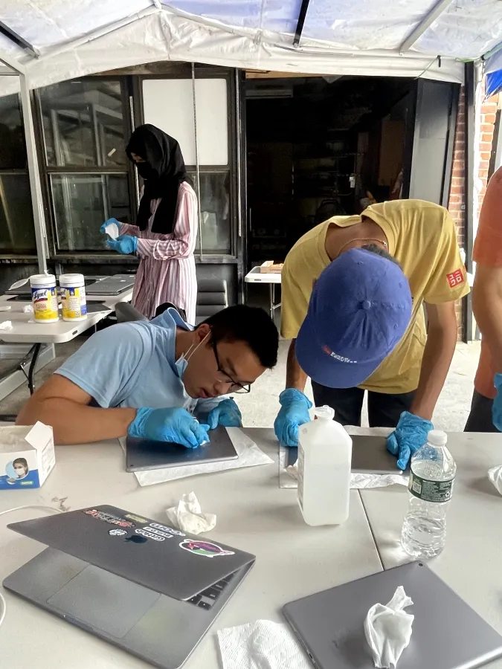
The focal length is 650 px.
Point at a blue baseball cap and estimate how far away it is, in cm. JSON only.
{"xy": [353, 318], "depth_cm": 111.4}
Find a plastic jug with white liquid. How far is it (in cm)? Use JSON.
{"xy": [323, 469], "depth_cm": 106.6}
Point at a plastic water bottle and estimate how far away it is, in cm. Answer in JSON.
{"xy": [429, 498], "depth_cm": 100.4}
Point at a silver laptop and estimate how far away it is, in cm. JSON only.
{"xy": [364, 456], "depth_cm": 129.0}
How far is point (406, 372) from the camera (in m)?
1.641
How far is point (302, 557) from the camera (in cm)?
100.8
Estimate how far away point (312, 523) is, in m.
1.081
